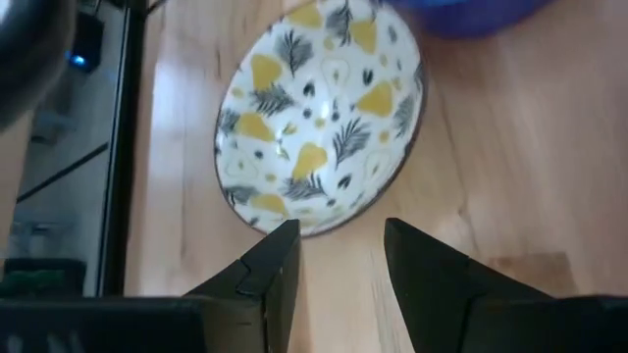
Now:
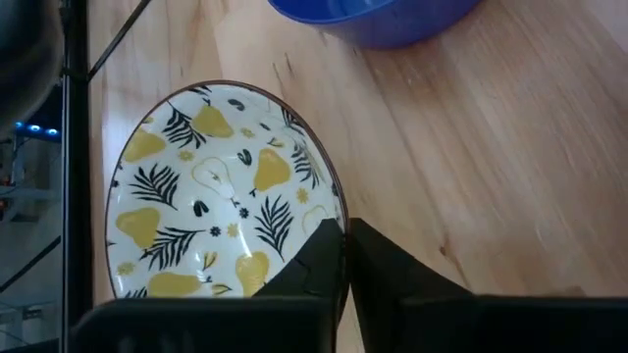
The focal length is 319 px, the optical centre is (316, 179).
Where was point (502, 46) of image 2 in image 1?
[551, 54]
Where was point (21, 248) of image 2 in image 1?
[36, 168]
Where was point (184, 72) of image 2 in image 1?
[248, 25]
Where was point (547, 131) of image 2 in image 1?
[571, 133]
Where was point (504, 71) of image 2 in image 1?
[547, 76]
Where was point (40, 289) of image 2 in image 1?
[49, 210]
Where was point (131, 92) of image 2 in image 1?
[190, 35]
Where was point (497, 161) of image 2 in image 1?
[523, 150]
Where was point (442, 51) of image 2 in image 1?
[496, 49]
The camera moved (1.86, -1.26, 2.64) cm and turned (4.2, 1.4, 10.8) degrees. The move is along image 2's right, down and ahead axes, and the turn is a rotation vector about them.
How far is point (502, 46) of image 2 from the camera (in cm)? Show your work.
Match in image 1: (551, 54)
Lens distortion: small
Without the rotation = (551, 54) rotated by (-4.2, -1.4, -10.8) degrees = (509, 43)
Parallax in x = 509 - 502 = 7 px, too small to triangulate
Estimated depth ~ 12.3 cm
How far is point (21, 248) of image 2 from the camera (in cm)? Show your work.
Match in image 1: (36, 168)
Lens distortion: small
Without the rotation = (36, 168) rotated by (-4.2, -1.4, -10.8) degrees = (25, 246)
Parallax in x = 25 - 21 = 4 px, too small to triangulate
Estimated depth ~ 320.7 cm
